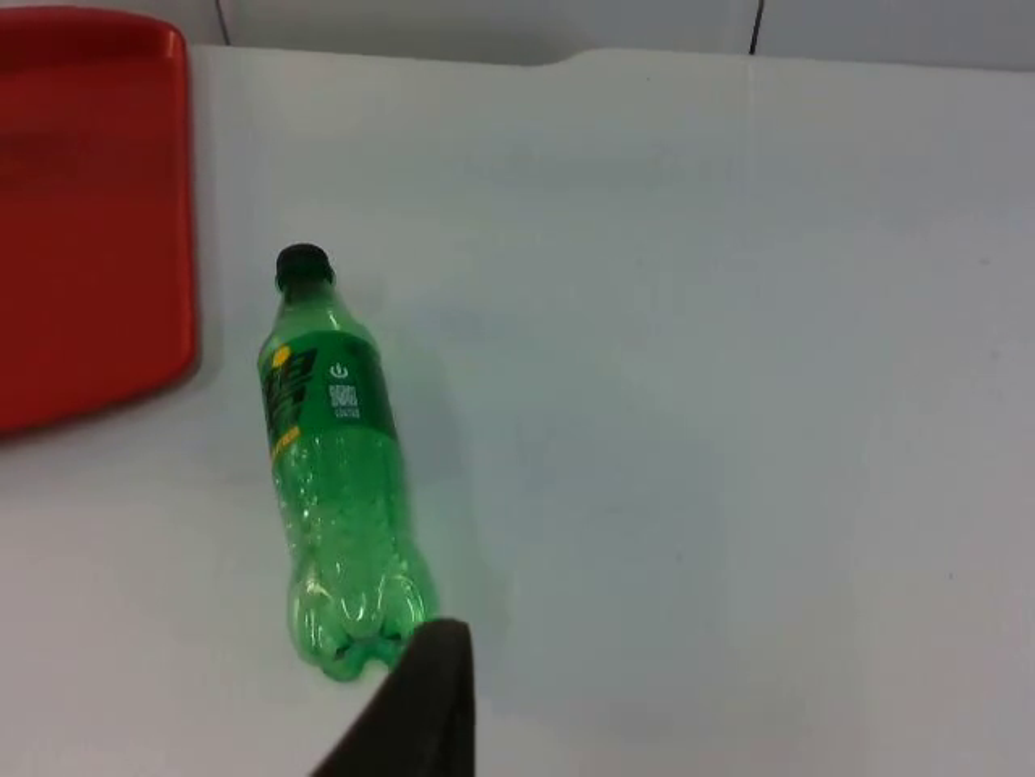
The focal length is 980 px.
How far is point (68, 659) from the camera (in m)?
0.446
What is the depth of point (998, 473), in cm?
50.5
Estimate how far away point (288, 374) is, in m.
0.470
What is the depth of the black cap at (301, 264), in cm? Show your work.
Physical size ≈ 2.8 cm
Opposite edges: (276, 268), (329, 261)
Apparent size = √((329 - 276)² + (268 - 261)²) = 53 px
Depth = focal length · physical size / apparent size = 980 · 2.8 / 53 = 51.8 cm
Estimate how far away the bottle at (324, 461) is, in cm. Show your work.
Physical size ≈ 5.8 cm
Opposite edges: (272, 468), (400, 452)
Apparent size = √((400 - 272)² + (468 - 452)²) = 129 px
Depth = focal length · physical size / apparent size = 980 · 5.8 / 129 = 44.1 cm
